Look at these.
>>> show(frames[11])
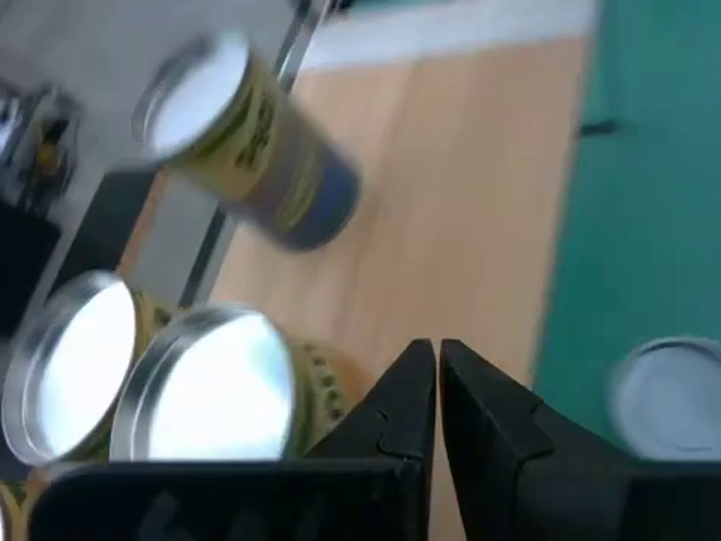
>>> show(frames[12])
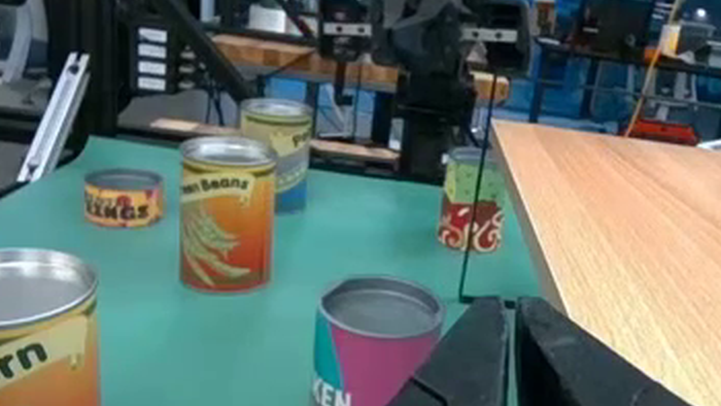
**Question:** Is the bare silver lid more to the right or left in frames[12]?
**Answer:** left

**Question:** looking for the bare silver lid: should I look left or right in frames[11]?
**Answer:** left

